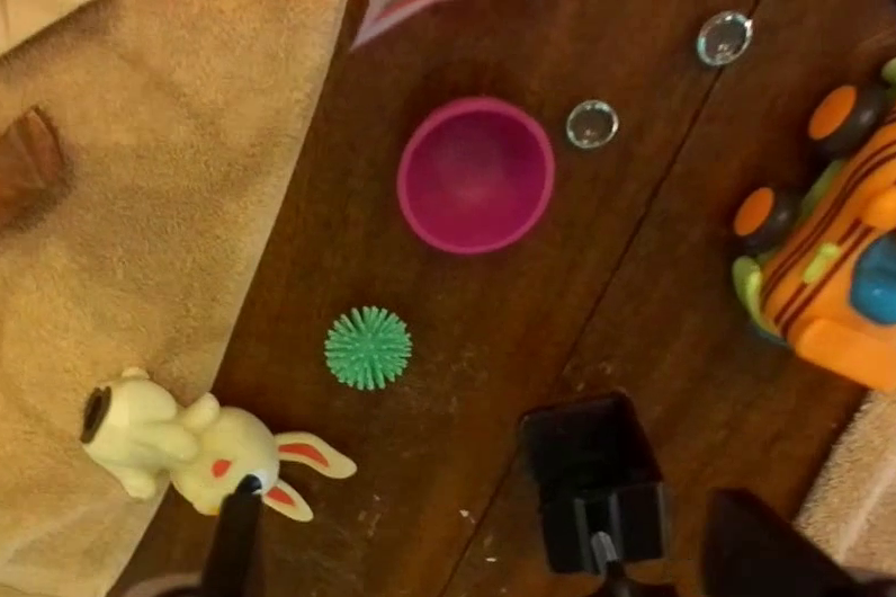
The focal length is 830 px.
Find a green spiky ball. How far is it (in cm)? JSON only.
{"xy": [369, 348], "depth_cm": 36.8}
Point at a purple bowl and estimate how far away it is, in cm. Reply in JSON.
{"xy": [477, 174], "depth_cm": 34.0}
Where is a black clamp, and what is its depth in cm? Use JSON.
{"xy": [585, 483], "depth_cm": 37.9}
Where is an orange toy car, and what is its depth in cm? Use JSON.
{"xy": [880, 242], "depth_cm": 31.0}
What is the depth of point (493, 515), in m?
0.463
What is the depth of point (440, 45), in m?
0.321
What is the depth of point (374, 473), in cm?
45.0
